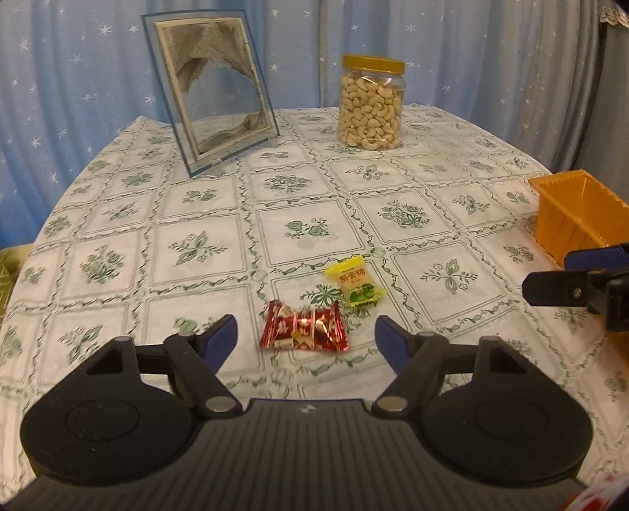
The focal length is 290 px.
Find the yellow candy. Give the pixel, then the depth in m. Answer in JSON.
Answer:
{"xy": [354, 285], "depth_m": 0.200}

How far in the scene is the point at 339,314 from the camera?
181mm

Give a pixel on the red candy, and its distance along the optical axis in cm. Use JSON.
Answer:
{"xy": [304, 330], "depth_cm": 17.3}

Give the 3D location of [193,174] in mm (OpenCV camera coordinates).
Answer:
(-133, -87, 320)

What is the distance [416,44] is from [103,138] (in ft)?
2.643

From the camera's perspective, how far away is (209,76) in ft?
1.006

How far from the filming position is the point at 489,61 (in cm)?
65.2

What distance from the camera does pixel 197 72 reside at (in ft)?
0.959

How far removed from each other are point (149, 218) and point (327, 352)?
22.6cm

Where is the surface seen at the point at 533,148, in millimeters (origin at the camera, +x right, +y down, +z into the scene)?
(983, -435, 934)

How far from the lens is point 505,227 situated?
26.8 cm

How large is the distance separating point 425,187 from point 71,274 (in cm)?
39.1

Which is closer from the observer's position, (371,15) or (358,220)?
(358,220)

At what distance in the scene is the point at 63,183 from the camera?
556 mm

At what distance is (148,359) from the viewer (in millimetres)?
83

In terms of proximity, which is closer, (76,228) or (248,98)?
(76,228)

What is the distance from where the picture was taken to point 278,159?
0.370 m

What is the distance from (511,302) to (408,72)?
66.6 centimetres

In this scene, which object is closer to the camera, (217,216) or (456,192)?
(217,216)
